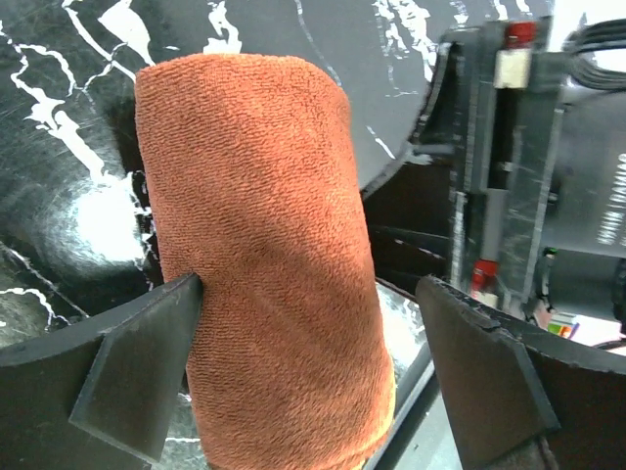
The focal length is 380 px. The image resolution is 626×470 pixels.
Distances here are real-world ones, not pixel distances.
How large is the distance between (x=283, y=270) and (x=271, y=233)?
0.045ft

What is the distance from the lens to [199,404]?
139mm

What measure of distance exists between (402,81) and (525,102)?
0.523ft

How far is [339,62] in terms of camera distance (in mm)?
218

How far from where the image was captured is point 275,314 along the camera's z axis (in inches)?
5.28

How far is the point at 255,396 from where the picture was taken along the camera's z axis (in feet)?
0.441

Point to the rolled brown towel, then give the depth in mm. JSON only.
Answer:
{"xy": [264, 245], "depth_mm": 130}

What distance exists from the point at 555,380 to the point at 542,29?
8.6cm

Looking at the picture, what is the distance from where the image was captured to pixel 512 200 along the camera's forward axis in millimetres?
116

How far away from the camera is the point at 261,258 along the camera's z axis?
0.433 ft

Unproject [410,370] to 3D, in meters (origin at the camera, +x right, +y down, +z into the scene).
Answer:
(0.069, 0.094, 0.272)

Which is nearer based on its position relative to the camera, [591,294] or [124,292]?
[124,292]

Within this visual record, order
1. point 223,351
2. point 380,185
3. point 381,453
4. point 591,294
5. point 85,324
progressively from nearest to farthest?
point 85,324, point 223,351, point 380,185, point 381,453, point 591,294

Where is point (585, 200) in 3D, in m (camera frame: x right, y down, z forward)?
(0.083, -0.012, 0.115)

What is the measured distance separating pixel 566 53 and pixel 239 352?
131 millimetres

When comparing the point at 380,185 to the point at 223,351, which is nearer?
the point at 223,351

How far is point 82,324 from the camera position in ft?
0.305

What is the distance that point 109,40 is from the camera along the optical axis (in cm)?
15.1
